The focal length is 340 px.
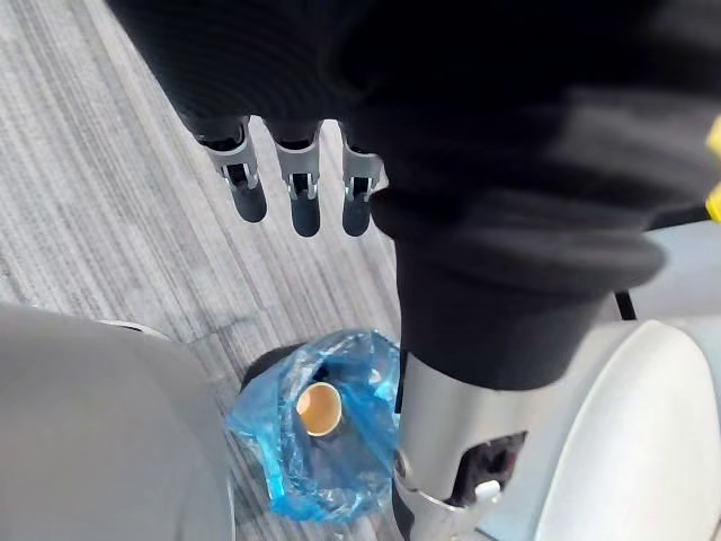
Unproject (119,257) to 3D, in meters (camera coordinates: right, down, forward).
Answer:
(-0.373, -0.036, 0.517)

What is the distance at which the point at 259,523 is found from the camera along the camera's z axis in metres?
0.593

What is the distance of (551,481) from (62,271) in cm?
78.1

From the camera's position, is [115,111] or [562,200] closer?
[562,200]

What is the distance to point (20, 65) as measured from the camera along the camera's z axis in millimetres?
482

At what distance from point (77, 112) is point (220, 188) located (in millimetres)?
217

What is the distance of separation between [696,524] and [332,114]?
882 millimetres

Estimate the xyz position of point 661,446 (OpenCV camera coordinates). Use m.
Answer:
(0.463, 0.260, 0.537)

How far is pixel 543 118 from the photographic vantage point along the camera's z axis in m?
0.053

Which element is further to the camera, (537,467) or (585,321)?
(537,467)

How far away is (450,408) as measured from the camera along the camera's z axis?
0.257 feet

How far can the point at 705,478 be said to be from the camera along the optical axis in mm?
621

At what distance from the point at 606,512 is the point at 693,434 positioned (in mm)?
299

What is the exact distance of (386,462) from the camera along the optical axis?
0.484 meters

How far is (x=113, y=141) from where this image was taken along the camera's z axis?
532mm

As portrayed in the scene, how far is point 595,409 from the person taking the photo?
1.907ft

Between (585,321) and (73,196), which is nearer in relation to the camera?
(585,321)

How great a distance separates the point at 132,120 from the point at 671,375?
3.371 ft

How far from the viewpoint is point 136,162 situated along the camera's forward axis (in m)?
0.545

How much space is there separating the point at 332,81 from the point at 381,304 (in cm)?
69.2

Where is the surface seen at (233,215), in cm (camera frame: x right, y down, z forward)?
(-23.9, -11.7, 60.9)
